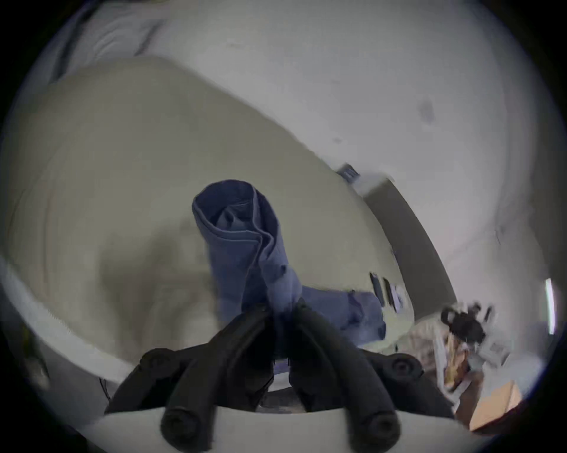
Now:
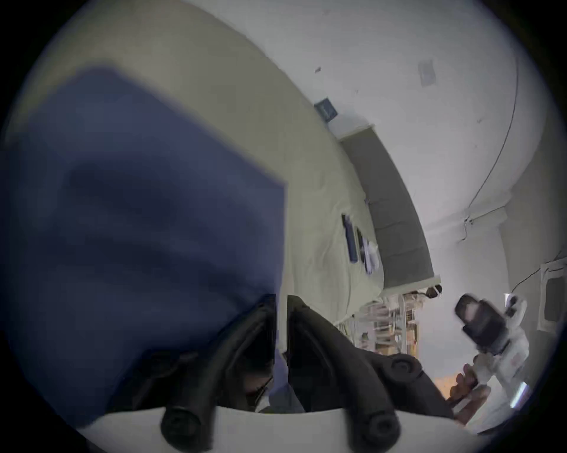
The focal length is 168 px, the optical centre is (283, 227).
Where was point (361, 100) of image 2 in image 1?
[375, 156]
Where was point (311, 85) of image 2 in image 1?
[332, 156]
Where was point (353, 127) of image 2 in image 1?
[373, 181]
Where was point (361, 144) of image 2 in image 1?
[382, 198]
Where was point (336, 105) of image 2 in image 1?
[356, 167]
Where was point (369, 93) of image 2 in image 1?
[380, 149]
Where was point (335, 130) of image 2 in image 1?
[358, 189]
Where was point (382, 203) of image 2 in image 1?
[406, 249]
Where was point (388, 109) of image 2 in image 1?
[399, 157]
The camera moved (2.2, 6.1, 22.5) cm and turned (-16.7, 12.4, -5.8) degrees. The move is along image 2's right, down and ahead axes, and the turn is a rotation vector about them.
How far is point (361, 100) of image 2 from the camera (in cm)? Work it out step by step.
Match in image 1: (375, 156)
Lens distortion: too large to triangulate
Estimated depth ≈ 89.7 cm
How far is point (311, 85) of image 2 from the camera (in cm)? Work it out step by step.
Match in image 1: (332, 156)
Lens distortion: too large to triangulate
Estimated depth ≈ 82.3 cm
